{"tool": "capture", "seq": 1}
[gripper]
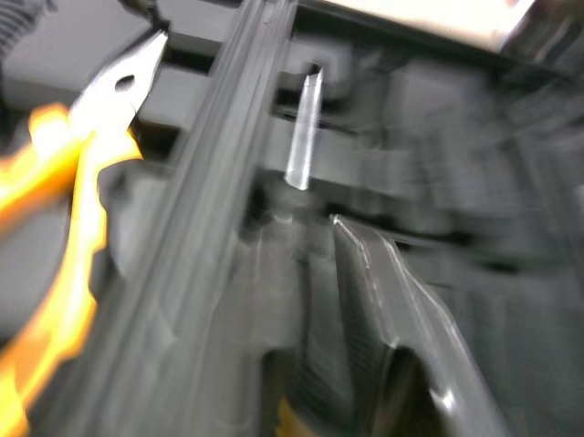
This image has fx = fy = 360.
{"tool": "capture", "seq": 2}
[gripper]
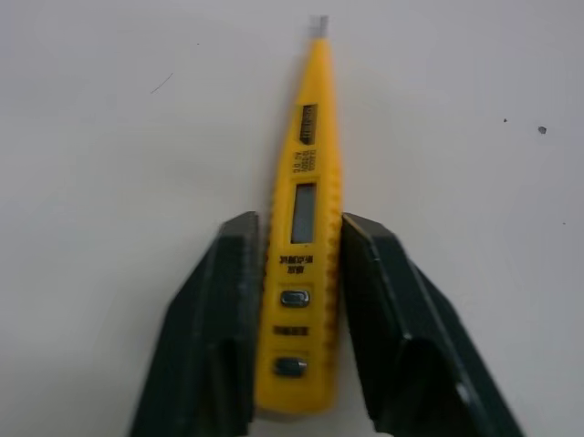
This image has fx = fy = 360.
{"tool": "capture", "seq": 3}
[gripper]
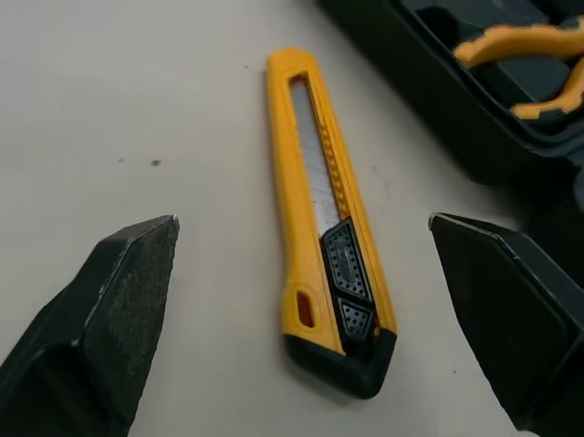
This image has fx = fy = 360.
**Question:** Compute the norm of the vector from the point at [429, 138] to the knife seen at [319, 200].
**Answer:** 7.3 centimetres

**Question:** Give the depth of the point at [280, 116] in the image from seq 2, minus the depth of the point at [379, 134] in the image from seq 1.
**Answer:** -3.9 centimetres

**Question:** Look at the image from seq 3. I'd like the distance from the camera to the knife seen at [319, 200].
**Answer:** 13.0 centimetres

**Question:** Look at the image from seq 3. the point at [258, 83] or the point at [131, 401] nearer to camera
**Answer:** the point at [131, 401]

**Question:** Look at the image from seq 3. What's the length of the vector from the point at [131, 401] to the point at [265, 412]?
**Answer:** 4.1 centimetres

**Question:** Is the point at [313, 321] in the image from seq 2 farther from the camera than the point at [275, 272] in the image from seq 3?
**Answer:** no

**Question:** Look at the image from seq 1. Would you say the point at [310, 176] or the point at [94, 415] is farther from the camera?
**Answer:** the point at [310, 176]

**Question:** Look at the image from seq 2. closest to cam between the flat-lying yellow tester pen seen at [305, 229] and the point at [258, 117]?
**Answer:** the flat-lying yellow tester pen seen at [305, 229]

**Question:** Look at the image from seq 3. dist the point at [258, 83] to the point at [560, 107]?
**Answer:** 12.9 centimetres

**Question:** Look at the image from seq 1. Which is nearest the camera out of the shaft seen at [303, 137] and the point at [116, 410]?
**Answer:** the point at [116, 410]

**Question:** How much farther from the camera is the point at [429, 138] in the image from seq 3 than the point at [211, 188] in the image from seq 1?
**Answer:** 5.7 centimetres

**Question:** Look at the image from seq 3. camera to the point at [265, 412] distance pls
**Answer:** 9.7 centimetres

